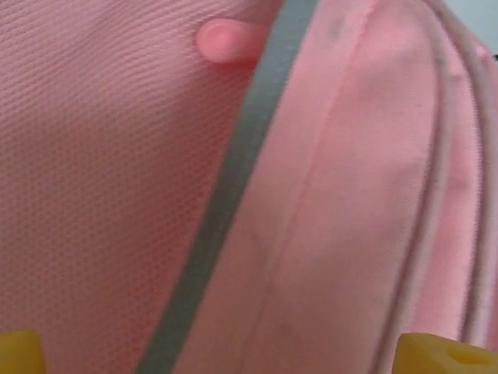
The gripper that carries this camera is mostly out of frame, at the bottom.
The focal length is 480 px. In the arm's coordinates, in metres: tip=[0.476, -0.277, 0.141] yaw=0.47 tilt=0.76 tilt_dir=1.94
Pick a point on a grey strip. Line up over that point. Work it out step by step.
Grey strip: at (227, 216)
Spot straight below the gripper: (211, 352)
Gap right in the image ~ 0.003 m
Gap up in the image ~ 0.031 m
Image right, in the arm's axes = (cos(yaw), sin(yaw)) = (cos(0.47), sin(0.47)) = (0.892, 0.453)
Image up, in the arm's axes = (-sin(yaw), cos(yaw)) = (-0.453, 0.892)
Move = gap right * image right + gap up * image up = 0.003 * (0.892, 0.453) + 0.031 * (-0.453, 0.892) = (-0.011, 0.029) m
Goal = tip + move = (0.476, -0.277) + (-0.011, 0.029) = (0.465, -0.248) m
Length of the move = sqrt((-0.011)**2 + 0.029**2) = 0.031 m
Lined up already (within 0.02 m)? 0.031 >= 0.02, so no
